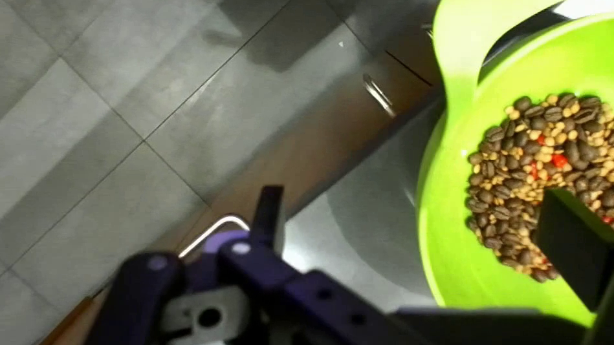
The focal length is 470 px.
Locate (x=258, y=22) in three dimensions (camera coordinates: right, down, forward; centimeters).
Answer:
(-11.9, -37.2, 116.7)

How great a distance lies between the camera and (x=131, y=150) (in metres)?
1.304

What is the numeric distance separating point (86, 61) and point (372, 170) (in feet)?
3.761

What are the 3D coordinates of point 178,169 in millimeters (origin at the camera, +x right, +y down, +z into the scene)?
(-350, -9, 1310)

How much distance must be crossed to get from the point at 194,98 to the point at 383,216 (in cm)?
101.4

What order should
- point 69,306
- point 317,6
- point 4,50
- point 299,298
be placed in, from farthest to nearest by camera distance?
point 69,306 → point 4,50 → point 317,6 → point 299,298

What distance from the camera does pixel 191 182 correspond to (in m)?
1.319

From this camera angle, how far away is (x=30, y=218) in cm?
138.3

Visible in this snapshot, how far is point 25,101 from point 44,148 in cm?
13.2

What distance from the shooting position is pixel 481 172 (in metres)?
0.298

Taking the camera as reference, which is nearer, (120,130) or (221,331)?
(221,331)

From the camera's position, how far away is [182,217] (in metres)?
1.353

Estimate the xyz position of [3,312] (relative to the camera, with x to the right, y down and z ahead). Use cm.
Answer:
(-90.8, 41.9, 148.1)

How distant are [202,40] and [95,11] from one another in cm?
27.3

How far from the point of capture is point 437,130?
0.752ft

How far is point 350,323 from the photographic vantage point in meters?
0.084

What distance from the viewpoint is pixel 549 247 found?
152 mm

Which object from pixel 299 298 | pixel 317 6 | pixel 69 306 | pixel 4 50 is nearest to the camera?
pixel 299 298

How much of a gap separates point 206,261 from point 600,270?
0.341 feet

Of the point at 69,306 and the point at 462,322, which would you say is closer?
the point at 462,322

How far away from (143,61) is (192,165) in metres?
0.295

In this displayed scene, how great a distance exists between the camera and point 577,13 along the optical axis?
0.880ft

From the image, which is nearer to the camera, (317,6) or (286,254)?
(286,254)
